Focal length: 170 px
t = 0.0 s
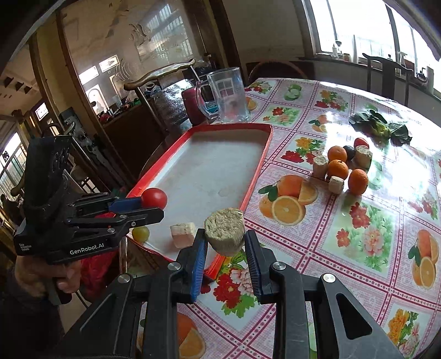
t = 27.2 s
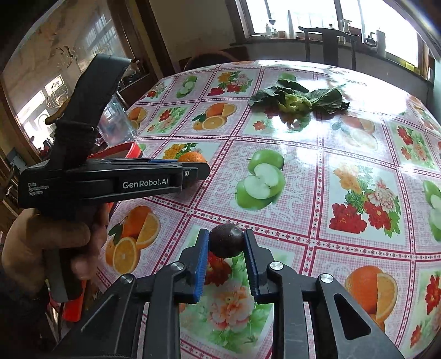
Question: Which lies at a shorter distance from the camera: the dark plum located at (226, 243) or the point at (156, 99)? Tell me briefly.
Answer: the dark plum located at (226, 243)

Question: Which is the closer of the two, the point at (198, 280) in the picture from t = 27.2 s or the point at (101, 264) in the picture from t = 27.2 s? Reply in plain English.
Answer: Closer: the point at (198, 280) in the picture from t = 27.2 s

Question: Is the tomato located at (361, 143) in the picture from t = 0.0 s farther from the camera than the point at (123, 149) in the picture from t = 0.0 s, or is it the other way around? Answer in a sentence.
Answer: It would be the point at (123, 149) in the picture from t = 0.0 s.

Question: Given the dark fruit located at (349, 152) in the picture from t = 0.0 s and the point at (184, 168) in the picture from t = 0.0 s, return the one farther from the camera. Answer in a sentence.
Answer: That would be the point at (184, 168) in the picture from t = 0.0 s.

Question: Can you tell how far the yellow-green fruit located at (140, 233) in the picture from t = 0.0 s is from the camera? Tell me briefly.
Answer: 218 mm.

